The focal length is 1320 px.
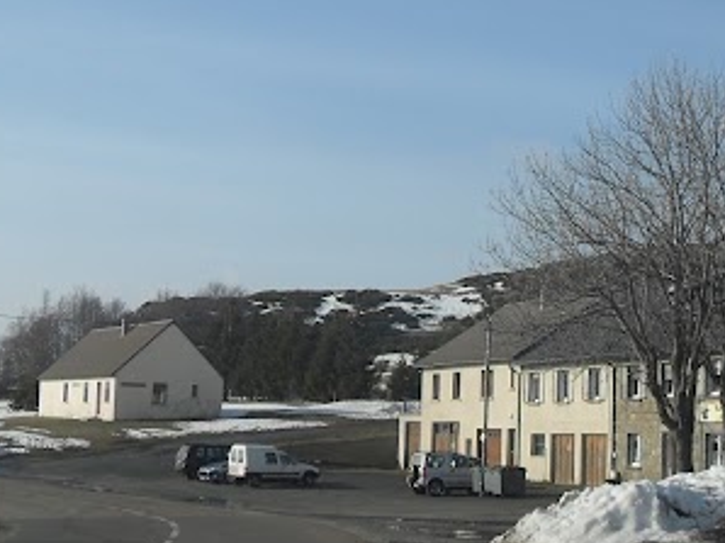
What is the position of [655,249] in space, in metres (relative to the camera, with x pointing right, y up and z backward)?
(8.66, 0.64, -38.45)

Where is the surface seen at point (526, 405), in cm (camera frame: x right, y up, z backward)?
(807, -655, -6458)

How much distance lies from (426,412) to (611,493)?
51077 millimetres

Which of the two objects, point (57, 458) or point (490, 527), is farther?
point (57, 458)

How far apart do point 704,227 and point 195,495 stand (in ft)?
73.6

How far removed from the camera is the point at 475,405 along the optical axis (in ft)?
229

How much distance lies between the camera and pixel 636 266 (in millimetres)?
38507

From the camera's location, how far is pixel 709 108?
128 feet

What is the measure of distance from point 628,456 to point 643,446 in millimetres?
1305

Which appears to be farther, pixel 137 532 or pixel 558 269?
pixel 558 269

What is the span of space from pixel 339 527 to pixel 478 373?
3734cm

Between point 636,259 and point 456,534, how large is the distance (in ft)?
36.5

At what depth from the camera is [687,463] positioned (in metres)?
38.9

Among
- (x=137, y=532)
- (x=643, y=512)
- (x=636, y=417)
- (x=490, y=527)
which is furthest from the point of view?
(x=636, y=417)

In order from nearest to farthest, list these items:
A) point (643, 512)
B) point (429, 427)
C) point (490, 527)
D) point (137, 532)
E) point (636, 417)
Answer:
point (643, 512) → point (137, 532) → point (490, 527) → point (636, 417) → point (429, 427)

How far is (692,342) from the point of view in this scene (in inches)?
1518

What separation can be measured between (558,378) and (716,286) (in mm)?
24029

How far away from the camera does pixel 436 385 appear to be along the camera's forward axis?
74.5m

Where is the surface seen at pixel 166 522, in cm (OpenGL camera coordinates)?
(-462, -593, -3187)

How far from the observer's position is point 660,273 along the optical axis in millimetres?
38510

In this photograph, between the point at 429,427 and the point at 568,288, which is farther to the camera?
the point at 429,427

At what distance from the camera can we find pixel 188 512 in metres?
37.5

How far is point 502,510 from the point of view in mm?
43267
